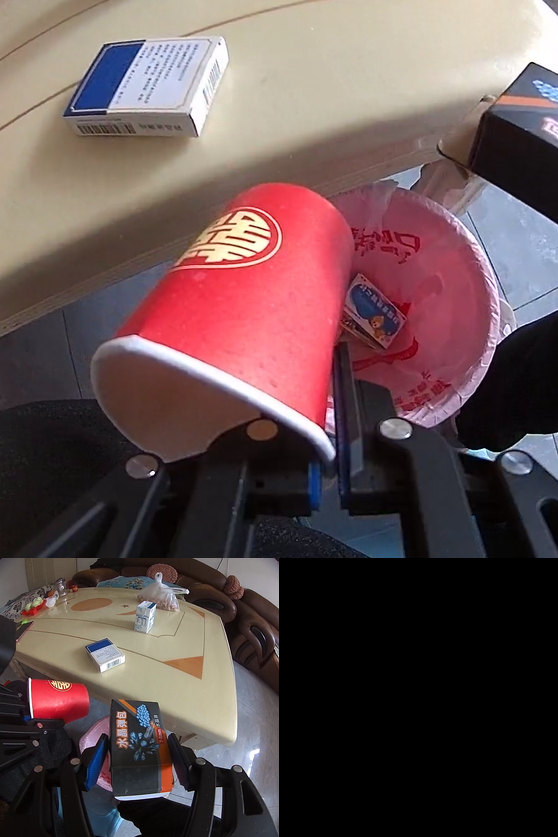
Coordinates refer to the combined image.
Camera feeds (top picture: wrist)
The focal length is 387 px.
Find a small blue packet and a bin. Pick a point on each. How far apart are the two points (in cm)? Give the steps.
Small blue packet: at (374, 312), depth ≈ 58.8 cm
Bin: at (448, 322), depth ≈ 46.1 cm
Gap in the image plane ≈ 7.8 cm
Depth gap = 58.8 − 46.1 = 12.7 cm
Straight-line distance = √(gap in the image plane² + depth gap²) = √(7.8² + 12.7²) = 14.9 cm
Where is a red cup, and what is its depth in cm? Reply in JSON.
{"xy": [227, 322], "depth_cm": 7.2}
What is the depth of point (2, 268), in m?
0.167
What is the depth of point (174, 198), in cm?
18.7
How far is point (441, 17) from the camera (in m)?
0.233
